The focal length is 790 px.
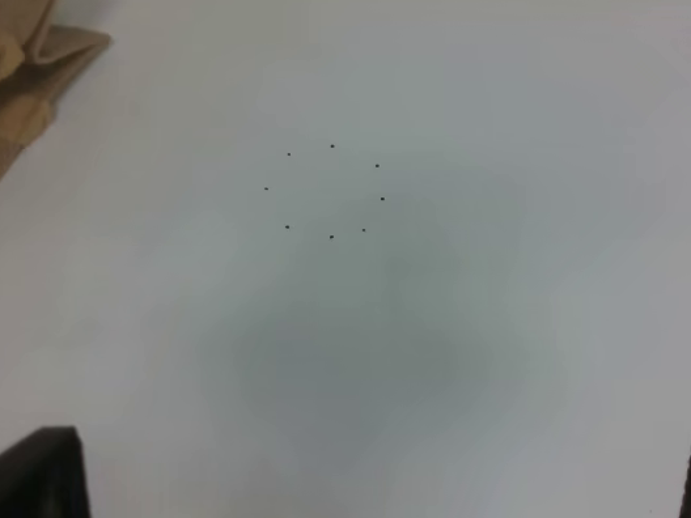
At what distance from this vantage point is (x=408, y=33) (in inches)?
24.92

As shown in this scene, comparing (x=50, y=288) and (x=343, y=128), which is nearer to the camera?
(x=50, y=288)

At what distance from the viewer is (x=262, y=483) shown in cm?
38.1

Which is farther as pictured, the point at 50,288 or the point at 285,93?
the point at 285,93

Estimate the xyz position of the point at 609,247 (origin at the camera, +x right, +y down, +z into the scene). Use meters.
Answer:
(0.162, -0.007, 0.487)

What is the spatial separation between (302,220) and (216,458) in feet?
0.545

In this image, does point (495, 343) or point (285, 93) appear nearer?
point (495, 343)

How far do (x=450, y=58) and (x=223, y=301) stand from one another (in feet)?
0.923

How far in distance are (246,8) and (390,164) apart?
8.27 inches

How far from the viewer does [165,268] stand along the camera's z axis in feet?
1.535

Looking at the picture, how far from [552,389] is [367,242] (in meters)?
0.141

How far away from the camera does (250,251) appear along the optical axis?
0.479 meters

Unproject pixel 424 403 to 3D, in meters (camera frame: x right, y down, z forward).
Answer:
(0.041, 0.075, 0.412)

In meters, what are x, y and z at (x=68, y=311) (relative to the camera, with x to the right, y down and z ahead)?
(-0.153, 0.029, 0.446)

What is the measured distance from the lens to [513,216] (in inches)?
19.80

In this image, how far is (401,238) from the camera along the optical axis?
1.603 feet

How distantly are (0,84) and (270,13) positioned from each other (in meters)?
0.210

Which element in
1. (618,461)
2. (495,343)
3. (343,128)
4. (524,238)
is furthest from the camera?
(343,128)

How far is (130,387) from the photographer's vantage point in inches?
16.33

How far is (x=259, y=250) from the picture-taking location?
0.480 metres

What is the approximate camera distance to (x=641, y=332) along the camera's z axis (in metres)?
0.446

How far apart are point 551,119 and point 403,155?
11.4 cm

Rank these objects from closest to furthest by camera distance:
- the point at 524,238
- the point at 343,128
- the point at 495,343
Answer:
the point at 495,343 → the point at 524,238 → the point at 343,128
